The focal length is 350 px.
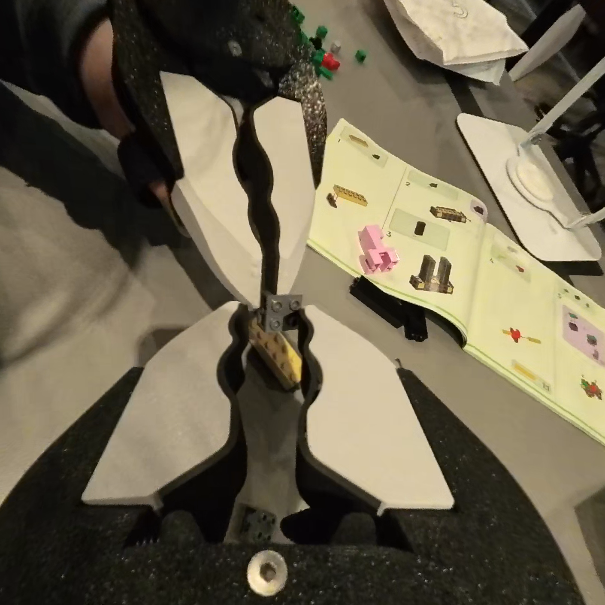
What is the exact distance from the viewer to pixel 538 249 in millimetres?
430

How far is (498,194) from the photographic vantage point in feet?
1.463

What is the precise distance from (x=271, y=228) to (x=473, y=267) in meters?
0.253

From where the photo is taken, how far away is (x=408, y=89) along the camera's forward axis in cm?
47.7

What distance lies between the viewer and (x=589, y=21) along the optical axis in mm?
2947

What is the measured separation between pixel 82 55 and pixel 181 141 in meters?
0.097

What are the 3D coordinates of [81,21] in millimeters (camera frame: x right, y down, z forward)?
(-105, -130, 166)

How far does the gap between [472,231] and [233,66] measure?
283mm

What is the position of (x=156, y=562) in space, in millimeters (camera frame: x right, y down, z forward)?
(-21, 38, 45)

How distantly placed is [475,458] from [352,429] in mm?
25

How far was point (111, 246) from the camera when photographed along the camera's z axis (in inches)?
8.12

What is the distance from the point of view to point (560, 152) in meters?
2.301

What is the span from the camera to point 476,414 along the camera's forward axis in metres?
0.276

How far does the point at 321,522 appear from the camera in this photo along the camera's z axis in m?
0.185

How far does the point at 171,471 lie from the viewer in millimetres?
62

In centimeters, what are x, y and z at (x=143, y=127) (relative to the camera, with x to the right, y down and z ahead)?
(-5.8, -6.2, 12.7)
